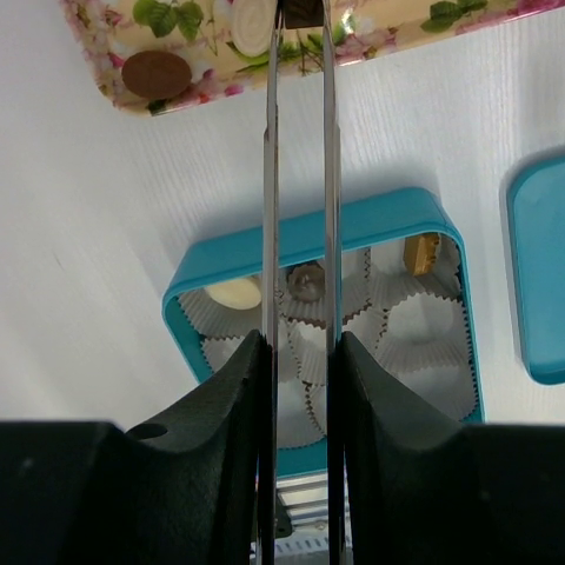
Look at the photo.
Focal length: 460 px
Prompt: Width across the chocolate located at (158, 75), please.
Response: 0.024 m

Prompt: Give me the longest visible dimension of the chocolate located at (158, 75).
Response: 0.037 m

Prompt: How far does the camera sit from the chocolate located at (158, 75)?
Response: 0.244 m

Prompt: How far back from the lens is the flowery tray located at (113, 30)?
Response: 0.249 m

